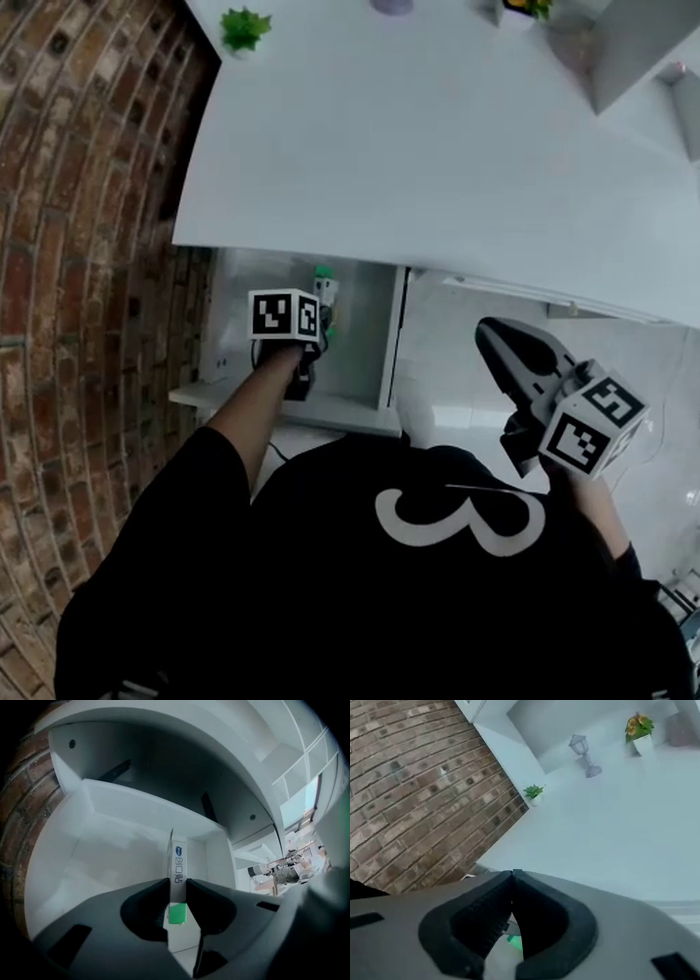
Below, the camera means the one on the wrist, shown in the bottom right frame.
Find the distance between the point at <495, 811> and the camera. (Unit: centimetres)
Answer:
~73.5 centimetres.
Depth reading at the point at <449, 745>, in centimetres?
Answer:
~56.1 centimetres.
distance from camera to the point at <406, 809>, in centimetres?
Answer:
~47.1 centimetres.
If you measured straight from the point at <559, 856> to the point at <406, 809> with a ruler, what would you get, in centimetres?
Answer:
~57.3 centimetres.
If I drew a straight line from the point at <570, 753> to the point at <495, 811>, how long would it be, in centimetres?
Answer:
~49.9 centimetres.
